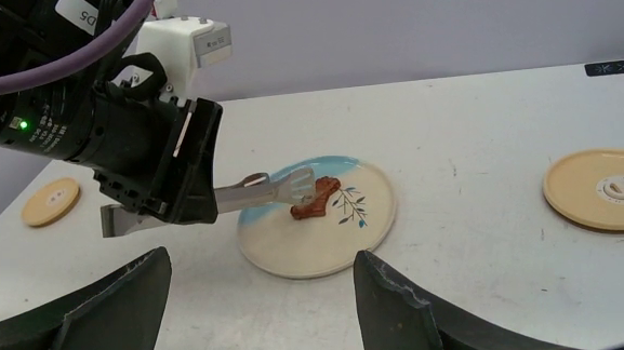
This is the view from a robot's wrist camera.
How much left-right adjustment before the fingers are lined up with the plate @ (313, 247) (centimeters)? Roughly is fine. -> right 5 cm
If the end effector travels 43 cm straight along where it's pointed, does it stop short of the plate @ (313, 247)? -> no
